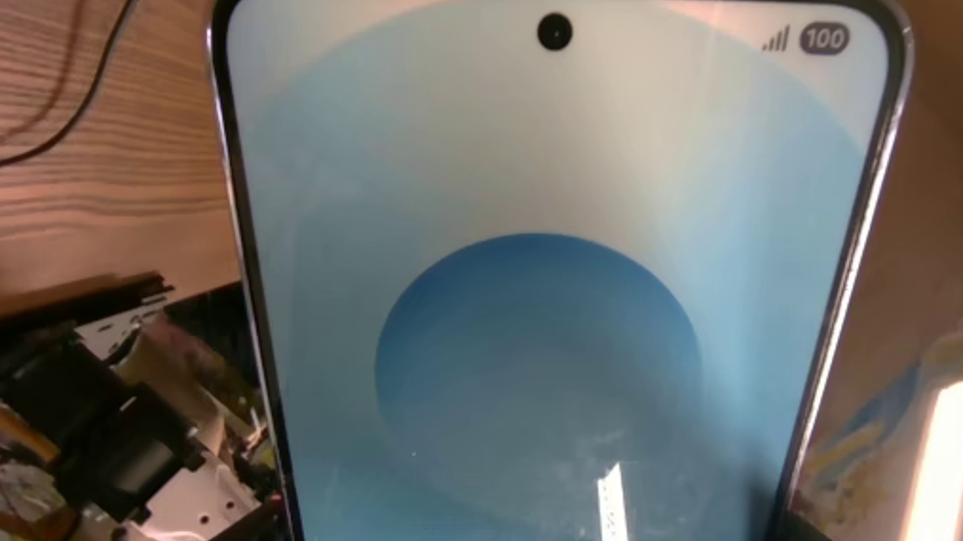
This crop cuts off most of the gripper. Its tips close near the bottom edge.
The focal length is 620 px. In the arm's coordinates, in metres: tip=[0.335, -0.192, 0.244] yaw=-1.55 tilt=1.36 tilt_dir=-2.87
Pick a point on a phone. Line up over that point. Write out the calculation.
Phone: at (559, 160)
Spot straight below the gripper: (526, 532)
Gap right in the picture ≈ 0.043 m
Gap up in the picture ≈ 0.020 m
Picture right, in the arm's axes = (cos(yaw), sin(yaw)) = (cos(-1.55), sin(-1.55)) = (0.021, -1.000)
Picture up, in the arm's axes = (-sin(yaw), cos(yaw)) = (1.000, 0.021)
Move = gap right * picture right + gap up * picture up = 0.043 * (0.021, -1.000) + 0.020 * (1.000, 0.021) = (0.021, -0.043) m
New position = tip + move = (0.335, -0.192) + (0.021, -0.043) = (0.356, -0.235) m
Distance to move = sqrt(0.021^2 + (-0.043)^2) = 0.048 m
Lined up before the move (within 0.02 m)? 0.048 >= 0.02, so no
